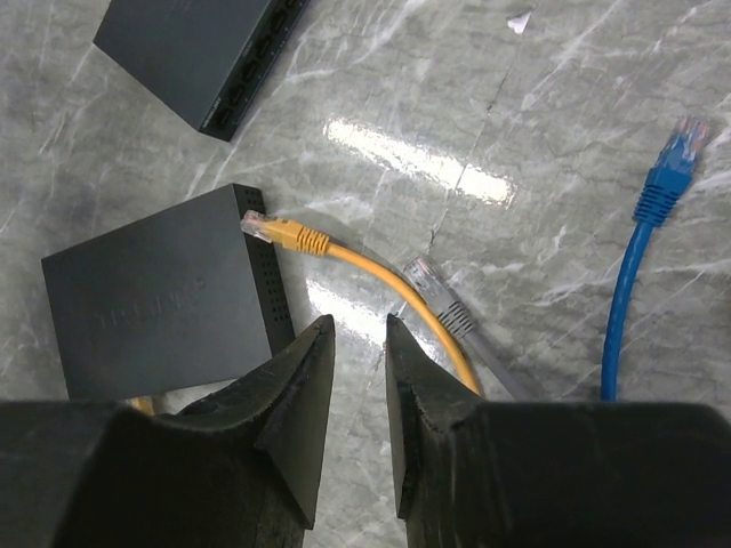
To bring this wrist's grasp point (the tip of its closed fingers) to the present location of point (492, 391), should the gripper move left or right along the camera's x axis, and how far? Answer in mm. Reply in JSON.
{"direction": "right", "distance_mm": 62}

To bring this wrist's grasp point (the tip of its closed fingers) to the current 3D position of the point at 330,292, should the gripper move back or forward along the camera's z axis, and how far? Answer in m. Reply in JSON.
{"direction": "forward", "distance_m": 0.091}

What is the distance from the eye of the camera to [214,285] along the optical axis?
237 mm

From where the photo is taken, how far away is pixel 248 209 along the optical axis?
238mm

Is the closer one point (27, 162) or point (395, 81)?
point (395, 81)

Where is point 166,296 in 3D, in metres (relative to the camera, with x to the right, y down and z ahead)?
(-0.115, 0.014, 0.249)

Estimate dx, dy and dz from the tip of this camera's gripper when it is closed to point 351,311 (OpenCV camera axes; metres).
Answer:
(-0.007, 0.002, 0.087)

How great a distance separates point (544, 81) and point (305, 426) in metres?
0.179

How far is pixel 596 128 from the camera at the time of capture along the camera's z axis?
19.2 cm

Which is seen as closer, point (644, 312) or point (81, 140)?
point (644, 312)

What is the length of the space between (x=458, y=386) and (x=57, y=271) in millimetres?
290

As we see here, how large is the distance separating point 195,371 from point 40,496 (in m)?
0.229

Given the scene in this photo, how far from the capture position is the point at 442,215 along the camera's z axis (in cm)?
21.7

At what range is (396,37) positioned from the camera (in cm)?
22.2

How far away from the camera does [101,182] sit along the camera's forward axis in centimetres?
30.0

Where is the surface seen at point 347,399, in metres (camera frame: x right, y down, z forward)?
(-0.014, 0.068, 0.240)

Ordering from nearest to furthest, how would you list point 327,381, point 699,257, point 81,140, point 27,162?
1. point 327,381
2. point 699,257
3. point 81,140
4. point 27,162

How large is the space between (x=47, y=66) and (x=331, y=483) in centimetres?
34.0

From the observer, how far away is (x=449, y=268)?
0.713 feet

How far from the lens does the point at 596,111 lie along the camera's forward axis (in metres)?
0.191

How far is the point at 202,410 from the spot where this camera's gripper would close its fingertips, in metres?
0.080

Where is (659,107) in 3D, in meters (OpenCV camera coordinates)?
(0.118, -0.067, 0.183)

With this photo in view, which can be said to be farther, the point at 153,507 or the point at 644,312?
the point at 644,312

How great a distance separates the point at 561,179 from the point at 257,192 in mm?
156

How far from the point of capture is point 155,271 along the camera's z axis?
25.1cm

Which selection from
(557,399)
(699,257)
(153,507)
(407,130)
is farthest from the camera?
(407,130)

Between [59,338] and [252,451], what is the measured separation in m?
0.287
